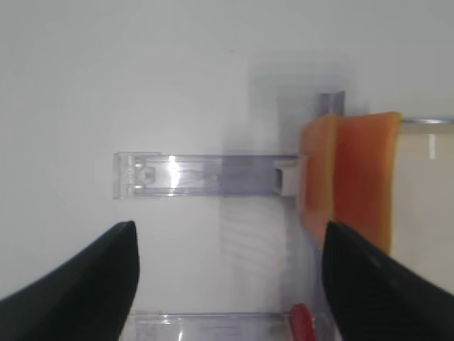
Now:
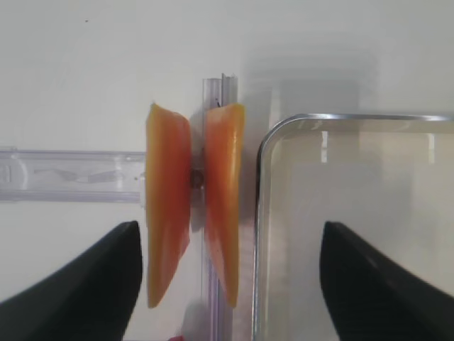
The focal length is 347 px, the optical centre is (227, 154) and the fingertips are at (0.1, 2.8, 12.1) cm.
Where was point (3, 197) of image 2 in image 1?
[148, 195]
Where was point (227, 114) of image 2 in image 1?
[381, 119]
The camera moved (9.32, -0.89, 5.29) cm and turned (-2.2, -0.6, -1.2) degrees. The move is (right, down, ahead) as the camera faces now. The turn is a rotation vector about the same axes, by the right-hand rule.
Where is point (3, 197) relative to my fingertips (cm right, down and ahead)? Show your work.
Same point in image 1: (148, 195)
Lens distortion: small
Corrected for the turn = (148, 195) rotated by (2.2, 0.6, 1.2) degrees = (151, 180)
Parallax in x = 151 − 3 = 148 px
Pixels from centre = 151 − 227 = -76 px
Depth = (focal length × move right − pixels from centre × move ahead) ÷ parallax = (347 × 9.32 − (-76) × 5.29) ÷ 148 = (3234.04 − (-402.04)) ÷ 148 = 3636.08 ÷ 148 = 24.6 cm
Right of the camera = (x − centre x) × depth ÷ focal length = (3 − 227) × 24.6 ÷ 347 = -15.9 cm
Down from the camera = (y − centre y) × depth ÷ focal length = (197 − 154) × 24.6 ÷ 347 = 3.0 cm
From the fingertips = (right, down, depth) − fingertips = (-15.9, 3.0, 24.6) − (0.1, 2.8, 12.1) = (-16.0, 0.2, 12.5) cm
If I closed now, would that point be between the fingertips? no
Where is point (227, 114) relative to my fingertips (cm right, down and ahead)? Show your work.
Same point in image 1: (381, 119)
Lens distortion: small
Corrected for the turn = (381, 119) rotated by (2.2, 0.6, 1.2) degrees = (387, 109)
Parallax in x = 387 − 227 = 160 px
Pixels from centre = 387 − 227 = 160 px
Depth = (focal length × move right − pixels from centre × move ahead) ÷ parallax = (347 × 9.32 − 160 × 5.29) ÷ 160 = (3234.04 − 846.4) ÷ 160 = 2387.64 ÷ 160 = 14.9 cm
Right of the camera = (x − centre x) × depth ÷ focal length = (227 − 227) × 14.9 ÷ 347 = 0.0 cm
Down from the camera = (y − centre y) × depth ÷ focal length = (114 − 154) × 14.9 ÷ 347 = -1.7 cm
From the fingertips = (right, down, depth) − fingertips = (0.0, -1.7, 14.9) − (0.1, 2.8, 12.1) = (-0.1, -4.5, 2.8) cm
If I closed now, would that point be between the fingertips? no
